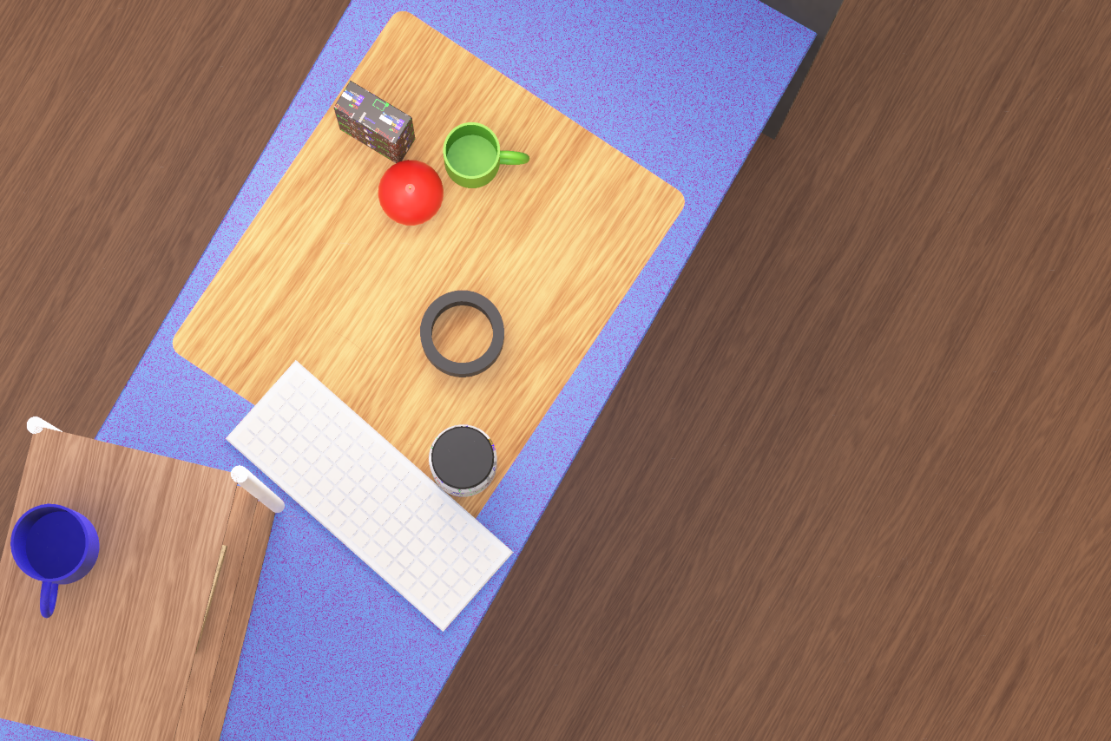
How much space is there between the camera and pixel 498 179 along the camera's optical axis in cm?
441.9

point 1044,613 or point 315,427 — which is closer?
point 315,427

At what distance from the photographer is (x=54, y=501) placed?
3.742 m

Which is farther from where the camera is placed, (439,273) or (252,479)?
(439,273)

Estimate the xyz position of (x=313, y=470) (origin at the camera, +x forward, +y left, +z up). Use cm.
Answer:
(436.6, 29.7, -12.3)

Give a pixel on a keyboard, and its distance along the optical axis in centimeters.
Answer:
[369,495], 436.7 centimeters

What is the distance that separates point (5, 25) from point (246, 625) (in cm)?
129.8

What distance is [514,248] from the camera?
4.412 meters

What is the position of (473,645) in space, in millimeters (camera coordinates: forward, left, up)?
(5188, 120, -403)

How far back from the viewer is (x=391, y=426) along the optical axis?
172.80 inches

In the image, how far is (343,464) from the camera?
14.328 feet

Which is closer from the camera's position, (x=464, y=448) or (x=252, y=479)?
(x=252, y=479)

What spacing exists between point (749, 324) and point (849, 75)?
15.80 inches

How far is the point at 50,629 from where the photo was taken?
373.0 cm

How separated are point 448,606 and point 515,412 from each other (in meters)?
0.254

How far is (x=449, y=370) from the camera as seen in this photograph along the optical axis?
14.266 ft

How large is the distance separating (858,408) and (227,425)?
3.928 ft

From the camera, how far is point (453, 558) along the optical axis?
4.359m

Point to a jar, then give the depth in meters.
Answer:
(463,460), 4.264 meters
